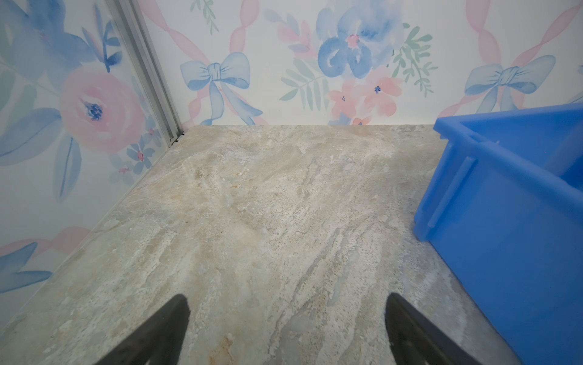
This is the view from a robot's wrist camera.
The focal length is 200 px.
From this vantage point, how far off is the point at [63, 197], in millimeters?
277 millimeters.
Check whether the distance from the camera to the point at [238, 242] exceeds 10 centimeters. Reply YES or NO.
YES.
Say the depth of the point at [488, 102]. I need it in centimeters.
41.6 centimeters.
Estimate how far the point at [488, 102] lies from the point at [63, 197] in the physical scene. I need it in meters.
0.750 meters.
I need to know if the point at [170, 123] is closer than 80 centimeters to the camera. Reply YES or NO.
YES.
